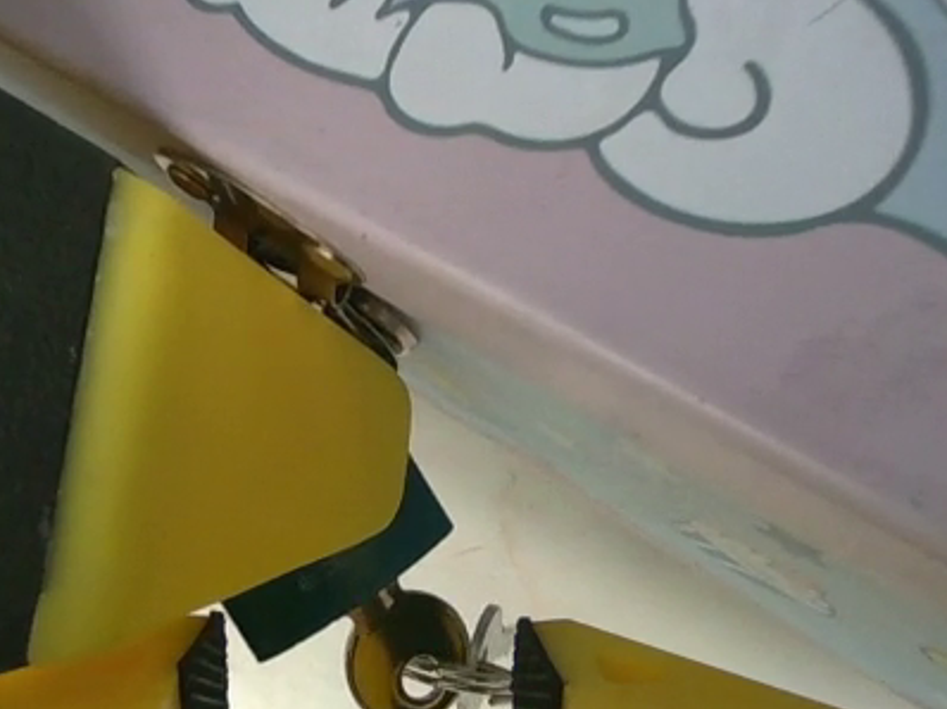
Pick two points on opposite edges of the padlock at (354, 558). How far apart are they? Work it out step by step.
True size ≈ 2.5 cm
Edge pixels: (246, 640), (436, 497)
Apparent size = √((436 - 246)² + (640 - 497)²) = 238 px
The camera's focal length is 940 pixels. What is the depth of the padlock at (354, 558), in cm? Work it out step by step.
Distance = focal length × true size / apparent size = 940 × 2.5 / 238 = 9.9 cm
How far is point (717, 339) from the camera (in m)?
0.056
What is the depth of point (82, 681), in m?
0.076
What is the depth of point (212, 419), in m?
0.072
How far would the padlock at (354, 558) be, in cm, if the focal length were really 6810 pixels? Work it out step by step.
Distance = focal length × true size / apparent size = 6810 × 2.5 / 238 = 71.5 cm
